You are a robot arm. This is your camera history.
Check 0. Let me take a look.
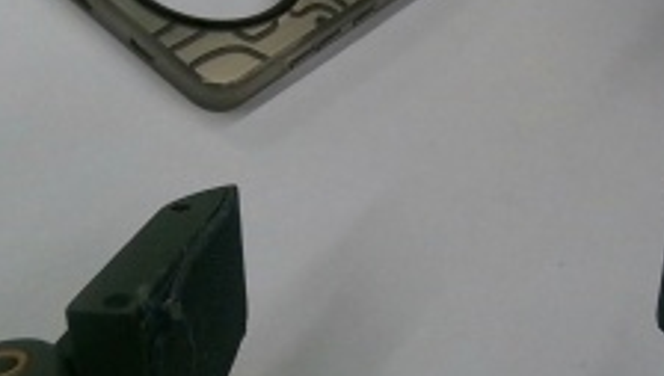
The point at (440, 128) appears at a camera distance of 19.6 cm.
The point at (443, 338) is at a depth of 15.6 cm.
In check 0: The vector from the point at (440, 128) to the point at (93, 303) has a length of 14.4 cm.
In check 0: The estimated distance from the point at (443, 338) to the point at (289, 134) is 7.1 cm.
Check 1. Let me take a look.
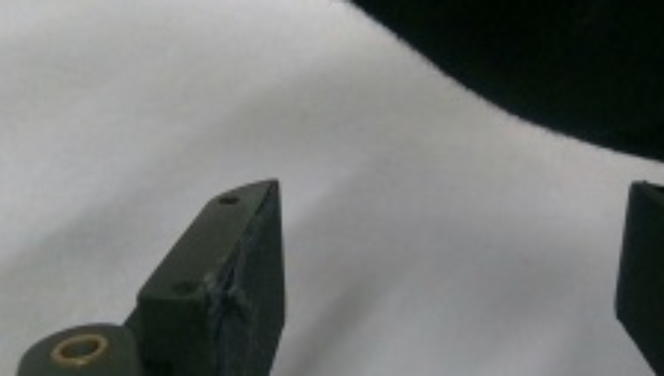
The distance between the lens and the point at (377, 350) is 15.3 cm.
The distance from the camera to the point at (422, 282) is 16.7 cm.
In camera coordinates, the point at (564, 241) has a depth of 18.9 cm.
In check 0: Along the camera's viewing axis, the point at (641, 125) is 21.8 cm out.
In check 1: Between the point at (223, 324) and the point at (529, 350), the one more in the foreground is the point at (223, 324).
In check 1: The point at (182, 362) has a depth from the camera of 7.2 cm.
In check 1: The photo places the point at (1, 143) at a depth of 15.6 cm.
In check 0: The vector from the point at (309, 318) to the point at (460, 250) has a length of 4.7 cm.
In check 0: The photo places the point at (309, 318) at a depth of 15.2 cm.
